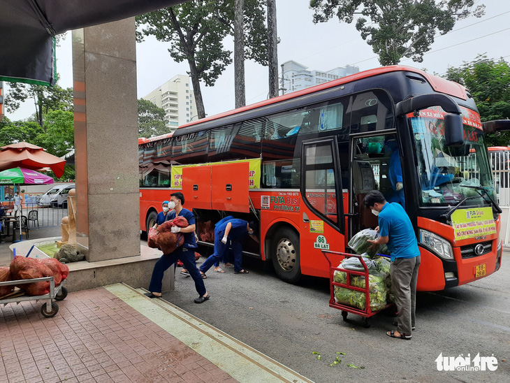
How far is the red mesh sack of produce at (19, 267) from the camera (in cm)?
457.8
